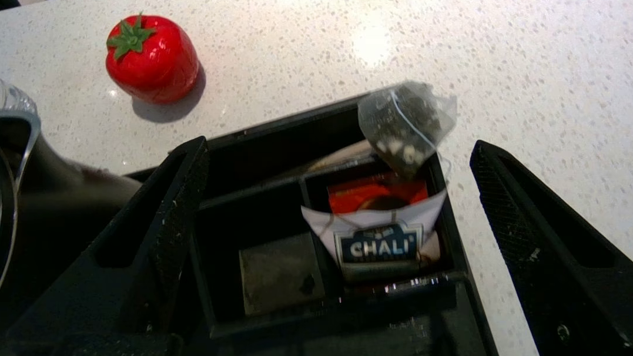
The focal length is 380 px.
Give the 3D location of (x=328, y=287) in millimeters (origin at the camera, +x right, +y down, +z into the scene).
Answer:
(7, 68, 239)

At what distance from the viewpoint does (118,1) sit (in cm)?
42.0

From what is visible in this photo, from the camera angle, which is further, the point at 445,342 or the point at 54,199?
the point at 445,342

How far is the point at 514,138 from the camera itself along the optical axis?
307mm

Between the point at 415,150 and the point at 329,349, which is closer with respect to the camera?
the point at 415,150

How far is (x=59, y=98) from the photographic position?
401mm

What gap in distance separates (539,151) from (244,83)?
26.1 cm

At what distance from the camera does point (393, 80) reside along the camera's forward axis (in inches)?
13.31

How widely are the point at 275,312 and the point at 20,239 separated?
0.142 meters

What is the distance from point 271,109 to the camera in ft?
1.151

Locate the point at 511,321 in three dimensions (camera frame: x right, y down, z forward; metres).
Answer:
(0.139, 0.102, 0.274)

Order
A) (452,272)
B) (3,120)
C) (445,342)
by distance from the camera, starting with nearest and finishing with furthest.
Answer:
1. (3,120)
2. (452,272)
3. (445,342)

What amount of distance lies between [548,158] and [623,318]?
10.48 inches

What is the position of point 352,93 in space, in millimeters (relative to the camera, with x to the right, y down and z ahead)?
(32, -76, 341)

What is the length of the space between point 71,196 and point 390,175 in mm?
179

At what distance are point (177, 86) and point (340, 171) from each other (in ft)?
0.605

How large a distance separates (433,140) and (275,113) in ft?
0.578

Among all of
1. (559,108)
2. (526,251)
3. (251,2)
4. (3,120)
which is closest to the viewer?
(526,251)

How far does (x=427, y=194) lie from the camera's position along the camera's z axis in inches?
9.53

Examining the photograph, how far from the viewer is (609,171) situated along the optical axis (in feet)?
0.948

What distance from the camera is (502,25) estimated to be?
0.335 meters

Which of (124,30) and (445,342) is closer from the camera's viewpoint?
(445,342)

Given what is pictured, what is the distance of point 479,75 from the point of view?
326 millimetres
